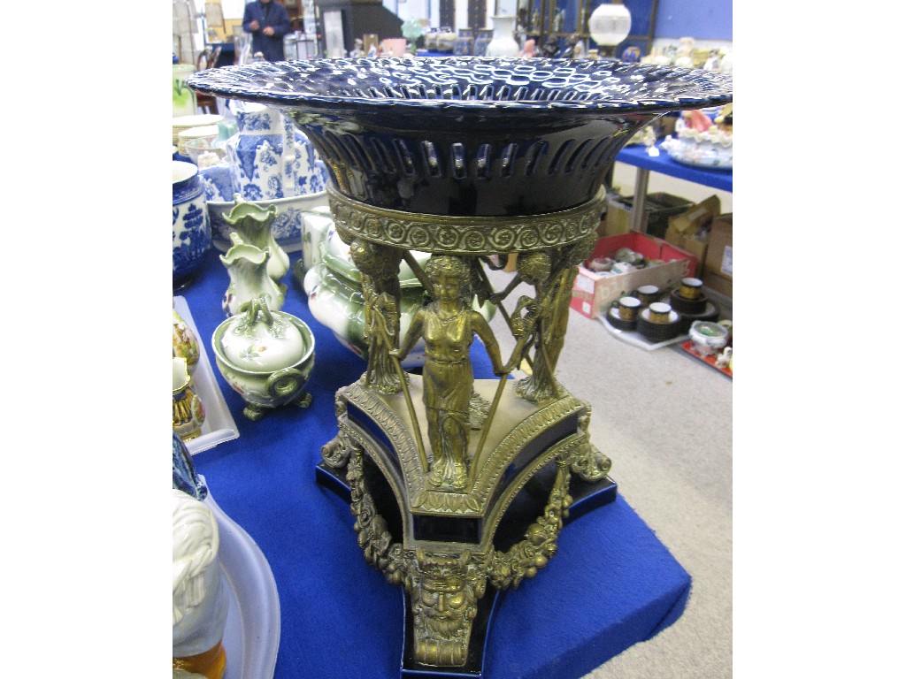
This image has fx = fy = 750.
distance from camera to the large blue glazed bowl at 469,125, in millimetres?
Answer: 619 millimetres
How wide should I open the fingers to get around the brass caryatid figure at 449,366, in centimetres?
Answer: 10.5 centimetres
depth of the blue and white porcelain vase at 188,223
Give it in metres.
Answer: 1.304 metres
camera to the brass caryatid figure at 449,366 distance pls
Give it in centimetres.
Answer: 73.0 centimetres
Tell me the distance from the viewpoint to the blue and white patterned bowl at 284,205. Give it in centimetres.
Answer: 141.9 centimetres
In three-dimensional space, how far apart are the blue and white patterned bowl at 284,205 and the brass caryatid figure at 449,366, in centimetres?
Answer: 80.6 centimetres
